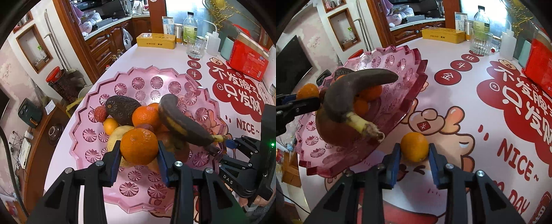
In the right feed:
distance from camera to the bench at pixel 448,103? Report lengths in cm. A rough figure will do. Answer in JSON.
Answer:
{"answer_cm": 16}
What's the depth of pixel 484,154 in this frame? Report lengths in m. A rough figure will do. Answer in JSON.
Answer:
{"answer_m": 0.11}
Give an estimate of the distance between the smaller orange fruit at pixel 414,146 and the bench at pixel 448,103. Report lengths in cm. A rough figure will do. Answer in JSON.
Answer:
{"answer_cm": 9}
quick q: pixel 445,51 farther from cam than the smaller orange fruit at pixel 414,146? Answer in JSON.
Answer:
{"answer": true}
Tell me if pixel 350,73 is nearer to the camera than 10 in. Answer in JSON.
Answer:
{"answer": true}
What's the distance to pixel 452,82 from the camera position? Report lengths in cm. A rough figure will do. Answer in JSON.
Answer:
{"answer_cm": 19}
